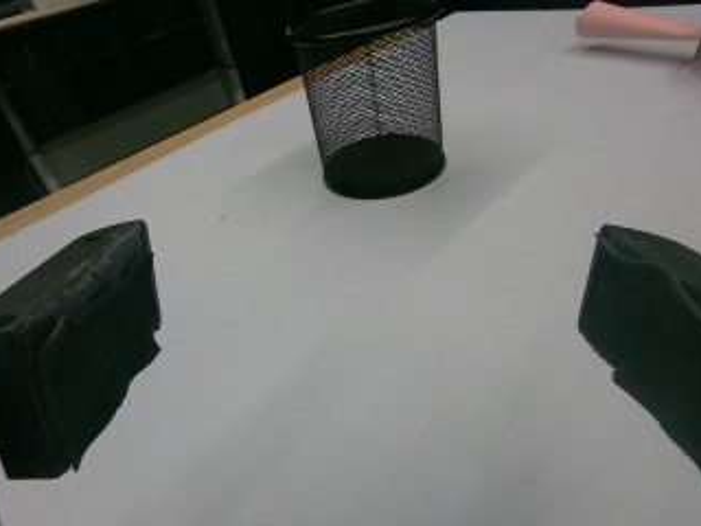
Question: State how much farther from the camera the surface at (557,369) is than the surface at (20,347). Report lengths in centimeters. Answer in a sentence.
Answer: The surface at (557,369) is 11.9 cm farther back.

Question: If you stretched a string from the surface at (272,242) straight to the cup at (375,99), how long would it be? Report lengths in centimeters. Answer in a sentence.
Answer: That's roughly 10.1 cm.

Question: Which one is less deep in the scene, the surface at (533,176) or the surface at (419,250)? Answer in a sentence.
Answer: Pretty sure it's the surface at (419,250).

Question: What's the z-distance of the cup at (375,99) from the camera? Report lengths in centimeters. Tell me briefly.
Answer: 26.6 cm or so.

